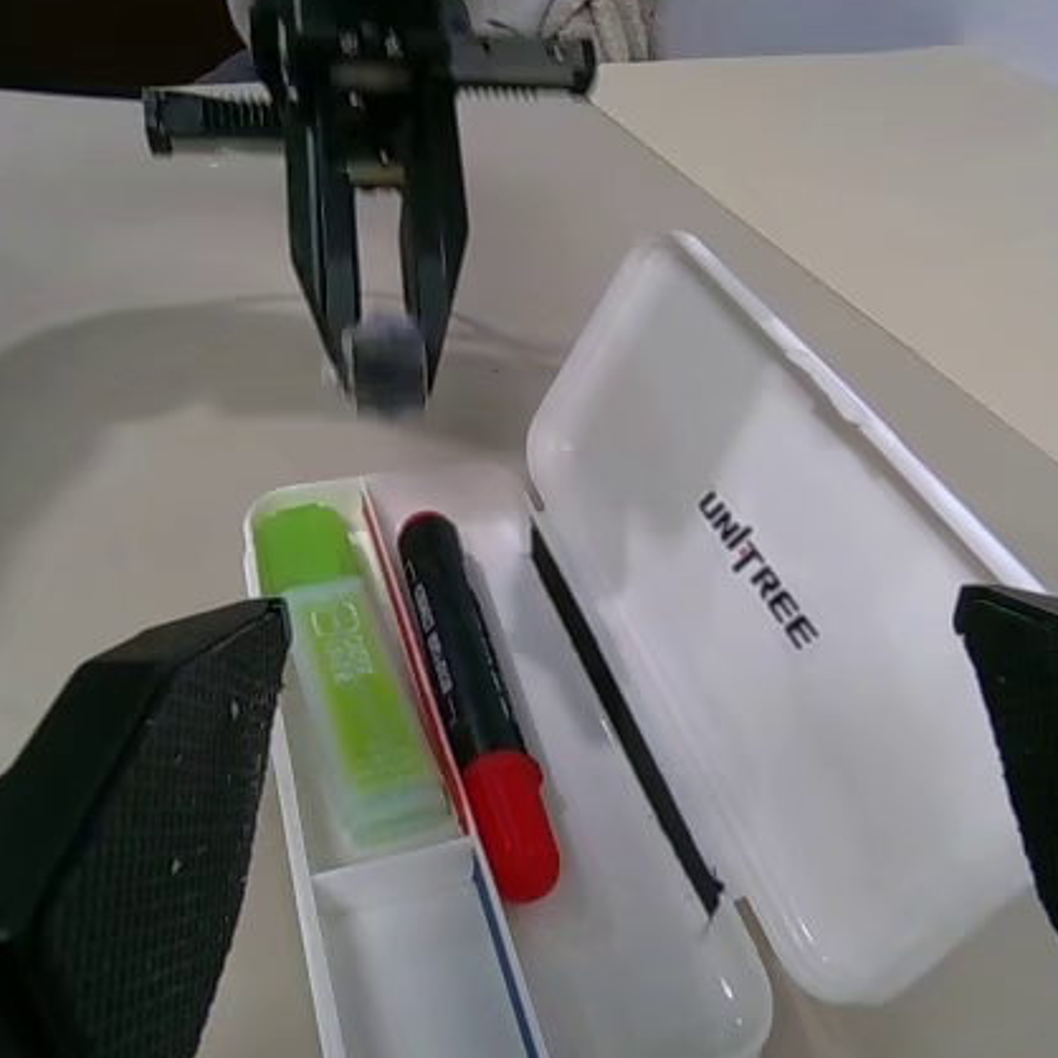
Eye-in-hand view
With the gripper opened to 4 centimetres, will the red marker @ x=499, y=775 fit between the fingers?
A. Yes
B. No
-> A
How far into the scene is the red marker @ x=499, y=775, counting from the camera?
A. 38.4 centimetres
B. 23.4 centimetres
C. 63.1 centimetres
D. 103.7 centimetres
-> B
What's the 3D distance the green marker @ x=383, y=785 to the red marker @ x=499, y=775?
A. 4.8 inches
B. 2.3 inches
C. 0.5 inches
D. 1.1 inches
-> D
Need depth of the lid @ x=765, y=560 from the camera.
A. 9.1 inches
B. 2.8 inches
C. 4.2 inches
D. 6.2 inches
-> A
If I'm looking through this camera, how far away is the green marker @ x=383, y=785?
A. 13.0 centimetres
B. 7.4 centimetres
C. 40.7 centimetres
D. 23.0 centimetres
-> D
